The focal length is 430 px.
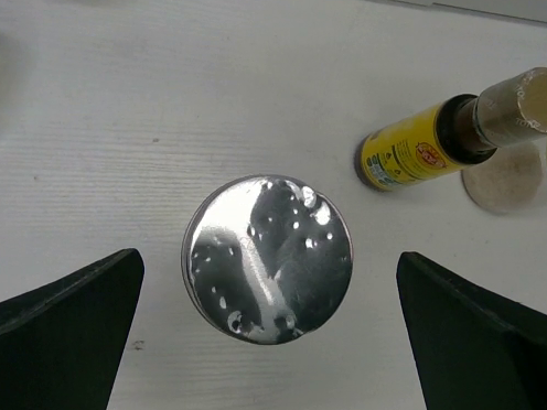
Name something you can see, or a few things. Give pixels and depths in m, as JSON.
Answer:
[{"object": "silver-capped bottle", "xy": [267, 259], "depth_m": 0.140}]

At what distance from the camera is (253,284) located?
5.45 inches

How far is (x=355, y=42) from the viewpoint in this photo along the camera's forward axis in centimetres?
31.5

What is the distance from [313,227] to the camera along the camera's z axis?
14.3cm

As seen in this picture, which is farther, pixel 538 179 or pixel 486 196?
pixel 486 196

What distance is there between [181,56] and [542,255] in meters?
0.313

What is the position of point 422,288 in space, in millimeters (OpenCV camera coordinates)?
(43, 24, 121)

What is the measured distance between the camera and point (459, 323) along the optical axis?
0.094 meters

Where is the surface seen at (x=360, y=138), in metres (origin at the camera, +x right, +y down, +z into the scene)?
(0.063, -0.048, 0.310)

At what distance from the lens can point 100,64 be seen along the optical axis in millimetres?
276

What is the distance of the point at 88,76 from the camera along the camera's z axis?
274 mm

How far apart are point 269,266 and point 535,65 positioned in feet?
1.085

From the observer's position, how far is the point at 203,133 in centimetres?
28.6

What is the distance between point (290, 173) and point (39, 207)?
0.521 feet

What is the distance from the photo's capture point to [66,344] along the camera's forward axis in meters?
0.102

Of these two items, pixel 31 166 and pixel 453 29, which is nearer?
pixel 31 166

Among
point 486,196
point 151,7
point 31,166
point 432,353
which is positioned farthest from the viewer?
point 486,196

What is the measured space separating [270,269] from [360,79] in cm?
21.6
